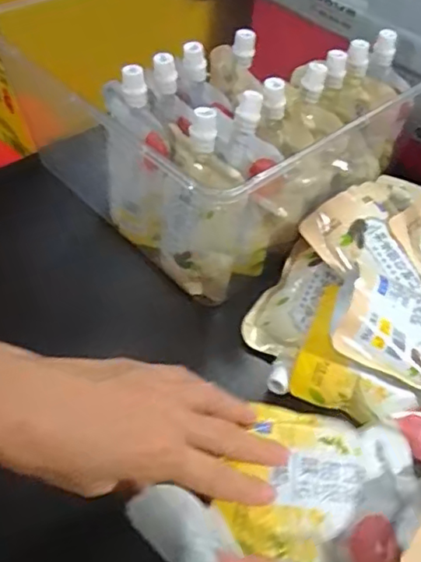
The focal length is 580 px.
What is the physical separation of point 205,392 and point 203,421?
20 mm

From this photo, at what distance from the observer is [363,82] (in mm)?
481

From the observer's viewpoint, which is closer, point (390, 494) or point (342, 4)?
point (390, 494)

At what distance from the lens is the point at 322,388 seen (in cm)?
40.7

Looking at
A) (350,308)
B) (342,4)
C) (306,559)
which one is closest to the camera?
(306,559)

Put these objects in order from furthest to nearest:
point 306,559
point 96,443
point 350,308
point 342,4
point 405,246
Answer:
point 342,4
point 405,246
point 350,308
point 306,559
point 96,443

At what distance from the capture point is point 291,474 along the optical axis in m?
0.36

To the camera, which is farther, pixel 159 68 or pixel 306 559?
pixel 159 68

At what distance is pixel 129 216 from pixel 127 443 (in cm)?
23.2

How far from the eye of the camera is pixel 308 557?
1.138 ft

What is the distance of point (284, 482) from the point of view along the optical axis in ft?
1.18

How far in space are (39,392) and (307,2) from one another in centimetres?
48.3

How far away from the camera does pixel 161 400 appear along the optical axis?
31.9 cm

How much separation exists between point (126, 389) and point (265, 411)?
0.371 feet

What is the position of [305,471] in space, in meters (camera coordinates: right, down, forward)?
(0.059, 0.114, 0.363)

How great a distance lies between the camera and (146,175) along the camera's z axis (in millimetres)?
446

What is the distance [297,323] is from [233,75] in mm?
222

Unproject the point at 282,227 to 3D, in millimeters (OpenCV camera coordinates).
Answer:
(62, -46, 479)

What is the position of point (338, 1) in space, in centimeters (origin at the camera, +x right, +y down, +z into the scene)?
(13.2, -28.6, 55.7)

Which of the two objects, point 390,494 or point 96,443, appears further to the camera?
point 390,494

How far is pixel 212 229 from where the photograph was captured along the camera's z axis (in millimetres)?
421

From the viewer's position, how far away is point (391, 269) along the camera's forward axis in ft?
1.47

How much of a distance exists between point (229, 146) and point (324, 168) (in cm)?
8.9
